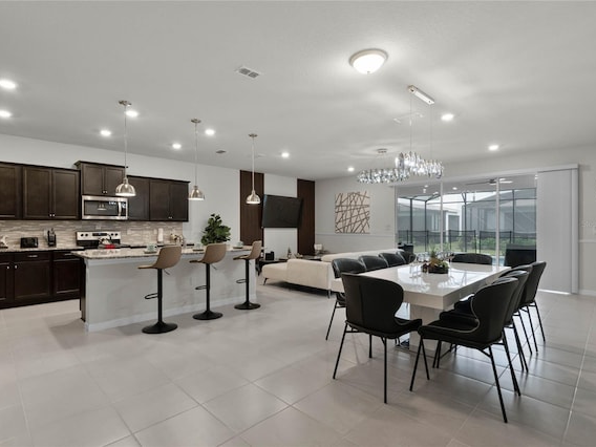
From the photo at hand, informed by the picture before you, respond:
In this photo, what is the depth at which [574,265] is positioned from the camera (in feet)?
21.4

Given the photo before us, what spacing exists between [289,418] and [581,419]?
1990mm

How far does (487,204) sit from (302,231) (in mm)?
5103

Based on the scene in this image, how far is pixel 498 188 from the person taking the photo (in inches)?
295

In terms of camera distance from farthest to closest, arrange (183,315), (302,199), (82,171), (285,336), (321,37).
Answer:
(302,199), (82,171), (183,315), (285,336), (321,37)

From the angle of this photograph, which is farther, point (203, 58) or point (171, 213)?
point (171, 213)

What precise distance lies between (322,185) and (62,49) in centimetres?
856

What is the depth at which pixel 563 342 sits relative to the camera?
3860mm

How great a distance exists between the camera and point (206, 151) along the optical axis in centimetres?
672

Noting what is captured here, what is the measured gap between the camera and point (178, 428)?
2154mm

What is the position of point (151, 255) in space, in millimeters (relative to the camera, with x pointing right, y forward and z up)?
(-1952, 4362, -426)

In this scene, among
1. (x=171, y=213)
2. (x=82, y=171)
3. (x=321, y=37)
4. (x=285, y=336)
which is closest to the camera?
(x=321, y=37)

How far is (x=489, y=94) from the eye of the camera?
391cm

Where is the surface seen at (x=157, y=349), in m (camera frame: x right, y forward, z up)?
(-1.49, 3.47, -1.34)

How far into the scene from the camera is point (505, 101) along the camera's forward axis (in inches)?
162

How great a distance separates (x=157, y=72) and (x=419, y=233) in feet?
24.6

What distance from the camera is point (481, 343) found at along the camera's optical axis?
8.09ft

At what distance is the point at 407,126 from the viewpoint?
5115 millimetres

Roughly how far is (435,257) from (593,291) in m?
4.68

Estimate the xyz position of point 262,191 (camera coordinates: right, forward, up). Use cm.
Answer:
(-101, 945, 91)

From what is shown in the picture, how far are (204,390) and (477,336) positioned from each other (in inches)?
83.5

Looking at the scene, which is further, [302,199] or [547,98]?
[302,199]

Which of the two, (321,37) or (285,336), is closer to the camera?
(321,37)
